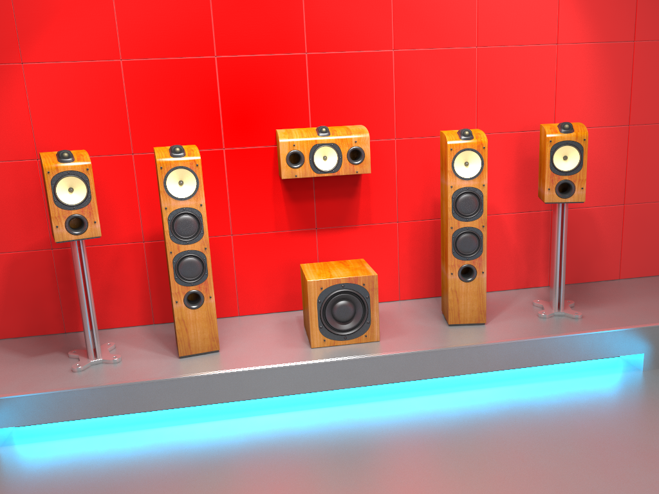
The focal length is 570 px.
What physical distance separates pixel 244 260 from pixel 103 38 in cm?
142

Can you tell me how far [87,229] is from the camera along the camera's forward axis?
2.70m

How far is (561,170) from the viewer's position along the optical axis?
2984mm

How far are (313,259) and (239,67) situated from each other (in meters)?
1.18

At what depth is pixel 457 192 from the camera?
2945 millimetres

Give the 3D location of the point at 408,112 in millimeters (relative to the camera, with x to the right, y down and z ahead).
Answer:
(462, -786, 3343)

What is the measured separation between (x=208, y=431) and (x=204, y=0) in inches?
87.1

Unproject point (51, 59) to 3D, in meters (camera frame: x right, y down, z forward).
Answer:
(-1.46, -0.99, 3.00)

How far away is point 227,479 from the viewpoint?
89.8 inches

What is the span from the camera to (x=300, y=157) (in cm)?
310

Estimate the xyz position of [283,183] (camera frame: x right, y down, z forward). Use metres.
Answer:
(-0.27, -0.37, 3.32)

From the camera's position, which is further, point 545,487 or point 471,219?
point 471,219

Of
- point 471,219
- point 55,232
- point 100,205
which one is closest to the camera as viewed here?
point 55,232

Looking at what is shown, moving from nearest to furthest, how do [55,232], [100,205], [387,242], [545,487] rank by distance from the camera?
[545,487] → [55,232] → [100,205] → [387,242]

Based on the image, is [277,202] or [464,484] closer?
[464,484]

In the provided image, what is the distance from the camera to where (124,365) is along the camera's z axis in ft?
9.26

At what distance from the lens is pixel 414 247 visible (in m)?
3.52

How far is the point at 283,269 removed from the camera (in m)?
3.43

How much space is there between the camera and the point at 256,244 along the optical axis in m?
3.37

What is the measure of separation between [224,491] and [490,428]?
1185 mm

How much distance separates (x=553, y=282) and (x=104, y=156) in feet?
8.48

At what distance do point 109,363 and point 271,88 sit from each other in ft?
5.57

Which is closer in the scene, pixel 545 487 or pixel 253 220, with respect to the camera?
pixel 545 487
